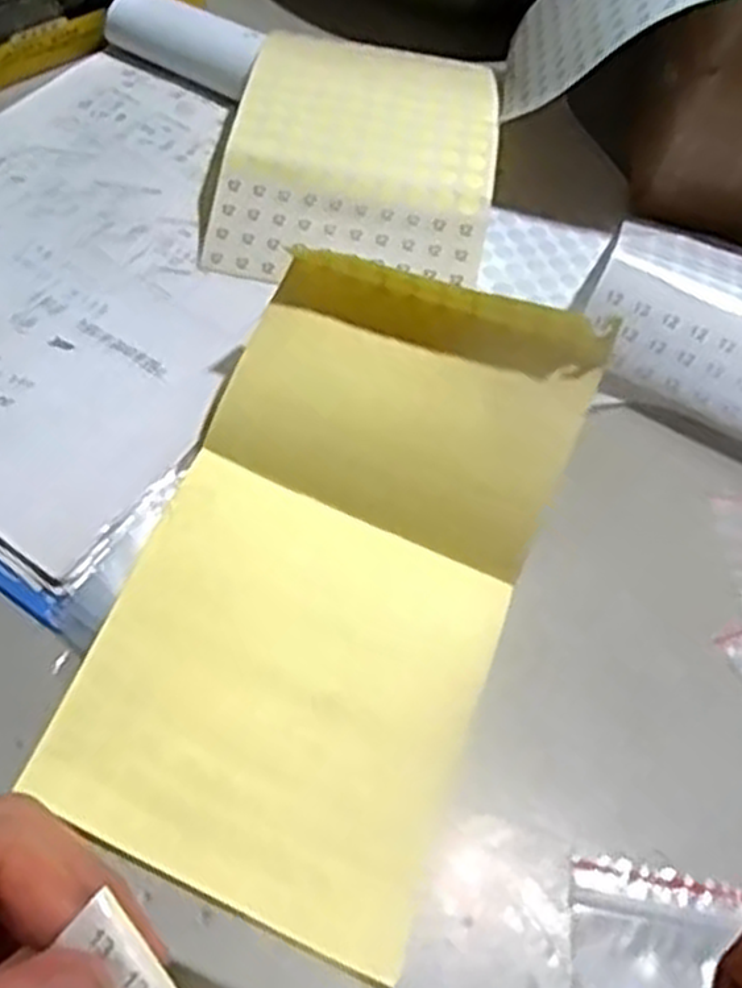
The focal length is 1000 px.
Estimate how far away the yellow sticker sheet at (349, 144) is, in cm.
49.6
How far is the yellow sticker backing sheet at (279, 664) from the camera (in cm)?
33.6
